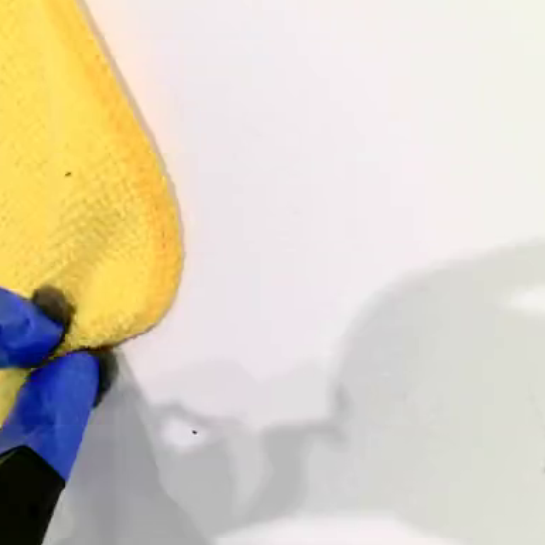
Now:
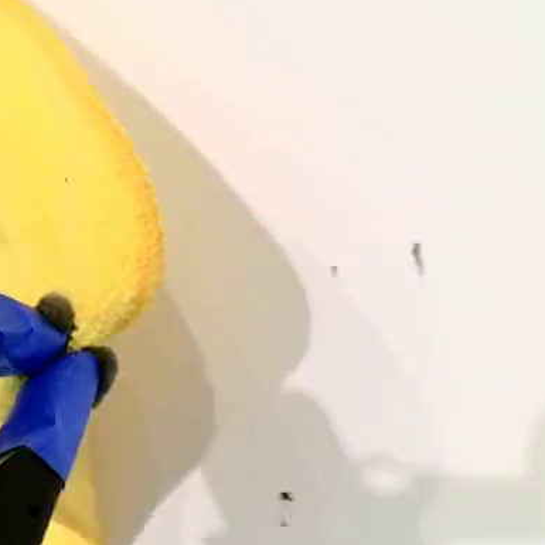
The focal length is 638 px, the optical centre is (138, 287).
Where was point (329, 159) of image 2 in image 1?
out of view
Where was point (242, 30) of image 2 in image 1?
out of view
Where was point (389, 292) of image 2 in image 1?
out of view
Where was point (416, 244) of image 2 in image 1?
out of view
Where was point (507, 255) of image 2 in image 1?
out of view
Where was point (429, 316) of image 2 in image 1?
out of view
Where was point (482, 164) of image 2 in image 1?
out of view
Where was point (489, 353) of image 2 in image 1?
out of view
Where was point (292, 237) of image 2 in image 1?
out of view
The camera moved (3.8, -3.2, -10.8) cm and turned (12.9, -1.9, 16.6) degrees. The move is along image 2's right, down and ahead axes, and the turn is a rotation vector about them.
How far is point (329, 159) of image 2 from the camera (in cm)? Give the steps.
Same point in image 1: out of view, so can't triangulate
Estimated depth ≈ 19.8 cm
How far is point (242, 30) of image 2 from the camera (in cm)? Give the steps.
Same point in image 1: out of view, so can't triangulate
Estimated depth ≈ 20.3 cm
